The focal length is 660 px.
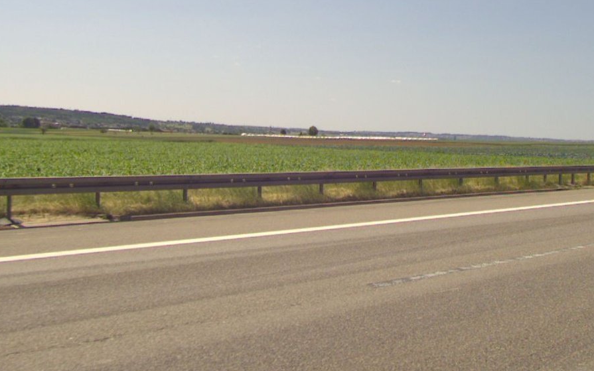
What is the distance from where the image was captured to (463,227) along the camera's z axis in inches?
476

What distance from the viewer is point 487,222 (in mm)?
12927

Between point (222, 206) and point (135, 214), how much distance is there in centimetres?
210

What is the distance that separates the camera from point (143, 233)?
35.7 ft

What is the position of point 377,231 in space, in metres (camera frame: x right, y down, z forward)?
(1.39, 0.76, 11.51)

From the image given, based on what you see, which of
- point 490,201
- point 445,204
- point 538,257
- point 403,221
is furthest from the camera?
point 490,201

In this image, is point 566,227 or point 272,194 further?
point 272,194

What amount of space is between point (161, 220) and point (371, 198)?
6.30 m

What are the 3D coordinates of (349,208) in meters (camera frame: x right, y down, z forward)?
(1.22, 0.51, 15.38)

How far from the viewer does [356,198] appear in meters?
16.9

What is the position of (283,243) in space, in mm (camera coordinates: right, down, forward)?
(-196, 836, 9947)

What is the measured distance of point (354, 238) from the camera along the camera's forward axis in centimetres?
1060

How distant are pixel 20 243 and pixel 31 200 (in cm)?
416

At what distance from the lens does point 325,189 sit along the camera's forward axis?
19.0 metres

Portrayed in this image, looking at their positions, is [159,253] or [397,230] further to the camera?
[397,230]

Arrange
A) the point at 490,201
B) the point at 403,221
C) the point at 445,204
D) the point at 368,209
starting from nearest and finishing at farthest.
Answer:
1. the point at 403,221
2. the point at 368,209
3. the point at 445,204
4. the point at 490,201

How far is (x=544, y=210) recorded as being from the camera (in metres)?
15.6

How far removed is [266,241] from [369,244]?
1593 mm

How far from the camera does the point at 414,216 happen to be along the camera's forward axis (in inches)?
546

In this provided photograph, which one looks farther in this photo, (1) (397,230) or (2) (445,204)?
(2) (445,204)

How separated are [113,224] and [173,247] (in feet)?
9.90

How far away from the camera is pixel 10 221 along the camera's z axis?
11951 millimetres

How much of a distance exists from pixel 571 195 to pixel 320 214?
990cm
